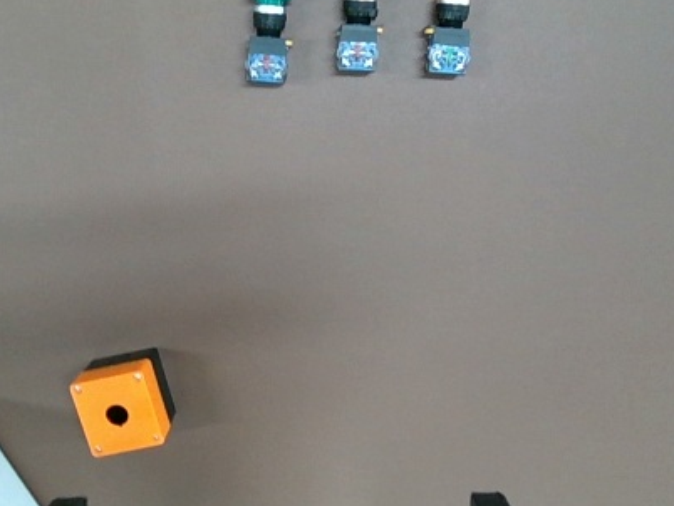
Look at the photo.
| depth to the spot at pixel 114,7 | 582 millimetres |
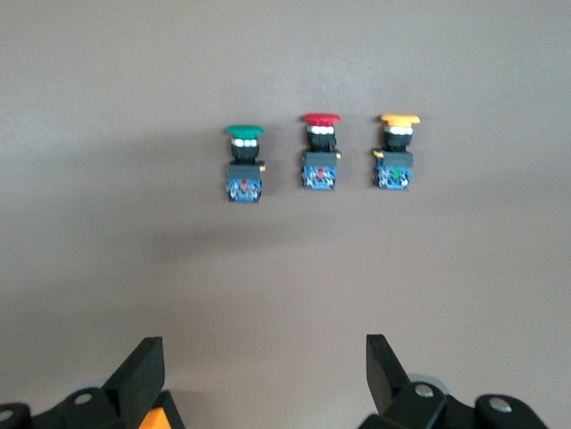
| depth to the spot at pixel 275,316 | 436 millimetres |
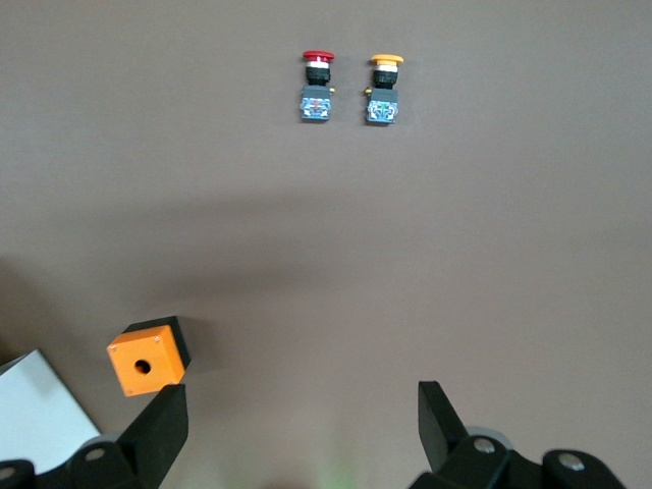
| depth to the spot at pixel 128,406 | 602 millimetres |
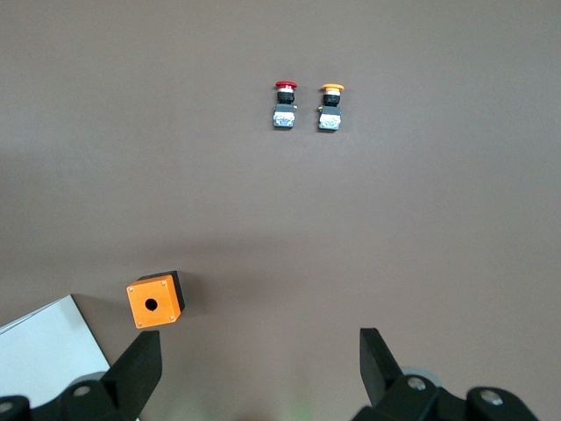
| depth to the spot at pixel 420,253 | 649 millimetres |
